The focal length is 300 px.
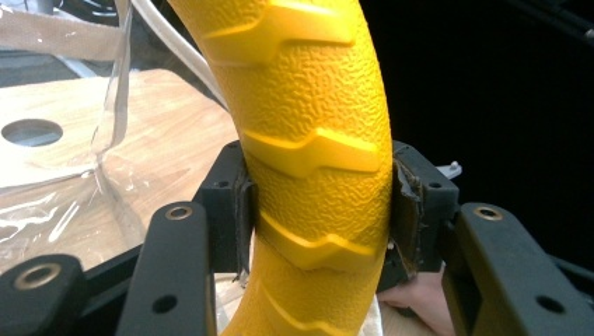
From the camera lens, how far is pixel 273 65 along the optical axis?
0.072 meters

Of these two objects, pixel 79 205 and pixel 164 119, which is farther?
pixel 164 119

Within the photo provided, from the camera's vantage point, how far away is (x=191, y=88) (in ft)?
1.751

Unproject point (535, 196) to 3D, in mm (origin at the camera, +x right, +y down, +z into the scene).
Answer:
(802, 98, 1003)

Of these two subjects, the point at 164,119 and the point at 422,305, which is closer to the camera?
the point at 422,305

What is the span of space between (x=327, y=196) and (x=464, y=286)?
0.039 m

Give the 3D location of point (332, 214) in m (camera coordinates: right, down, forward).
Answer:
(0.010, 0.013, 0.081)

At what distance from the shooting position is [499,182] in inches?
41.28

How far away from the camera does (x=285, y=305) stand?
8.9 cm

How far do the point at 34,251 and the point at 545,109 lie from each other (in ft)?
3.884

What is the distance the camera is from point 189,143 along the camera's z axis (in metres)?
0.425

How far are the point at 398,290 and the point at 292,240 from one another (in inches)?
9.54

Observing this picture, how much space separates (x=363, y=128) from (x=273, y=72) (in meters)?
0.027

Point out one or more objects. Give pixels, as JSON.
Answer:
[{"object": "ring", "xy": [315, 140]}]

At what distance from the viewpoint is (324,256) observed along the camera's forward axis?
8.2 centimetres

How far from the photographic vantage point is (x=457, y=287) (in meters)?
0.072

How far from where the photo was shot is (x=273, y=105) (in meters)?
0.076

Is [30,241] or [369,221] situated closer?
[369,221]
